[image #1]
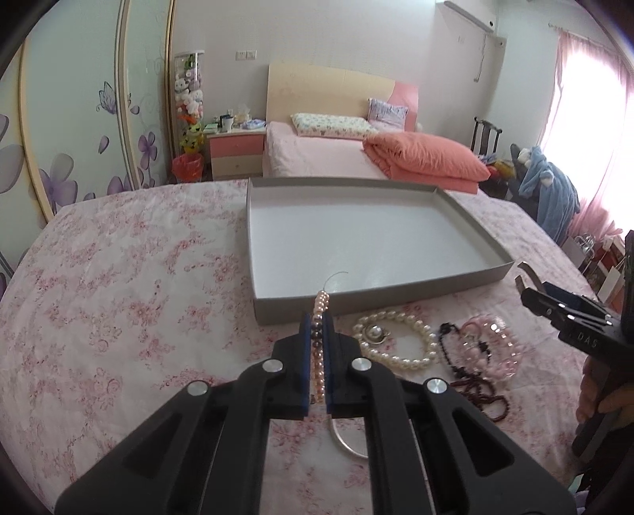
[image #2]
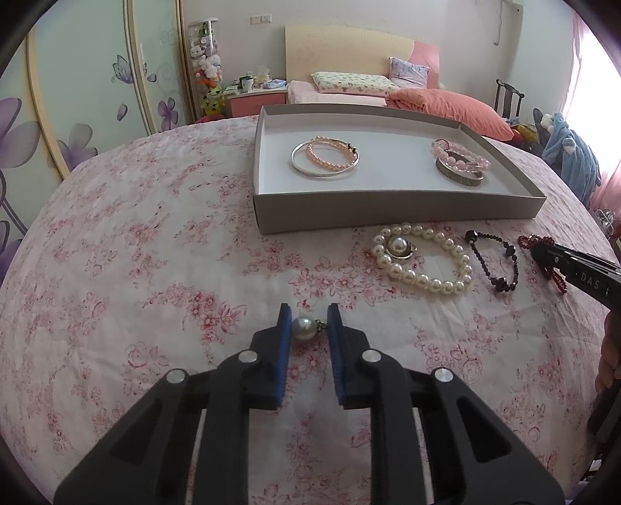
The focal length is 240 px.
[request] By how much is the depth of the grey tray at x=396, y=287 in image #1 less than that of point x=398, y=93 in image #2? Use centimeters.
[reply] 96 centimeters
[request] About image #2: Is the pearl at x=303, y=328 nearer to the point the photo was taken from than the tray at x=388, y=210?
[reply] yes
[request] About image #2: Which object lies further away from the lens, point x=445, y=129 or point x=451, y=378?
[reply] point x=445, y=129
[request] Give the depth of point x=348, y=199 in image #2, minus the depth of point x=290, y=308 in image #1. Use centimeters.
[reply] -3 centimeters
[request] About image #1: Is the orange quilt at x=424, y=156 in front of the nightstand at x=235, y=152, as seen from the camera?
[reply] yes
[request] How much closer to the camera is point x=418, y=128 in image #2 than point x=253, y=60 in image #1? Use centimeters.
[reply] 120 centimeters
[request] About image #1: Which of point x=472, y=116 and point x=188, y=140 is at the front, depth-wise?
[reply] point x=188, y=140
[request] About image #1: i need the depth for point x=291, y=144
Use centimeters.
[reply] 146 centimeters
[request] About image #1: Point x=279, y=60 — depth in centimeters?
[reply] 156 centimeters
